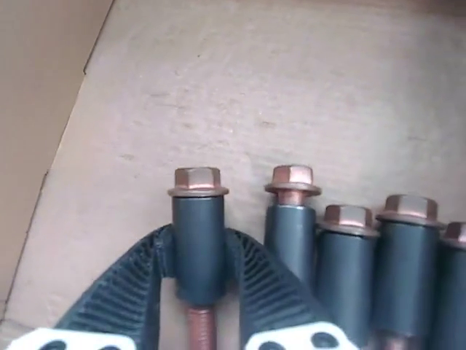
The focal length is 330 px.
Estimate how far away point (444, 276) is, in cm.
10.8
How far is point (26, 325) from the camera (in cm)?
14.8
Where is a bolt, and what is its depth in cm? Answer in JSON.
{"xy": [292, 184], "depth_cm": 12.1}
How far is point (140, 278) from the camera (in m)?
0.095
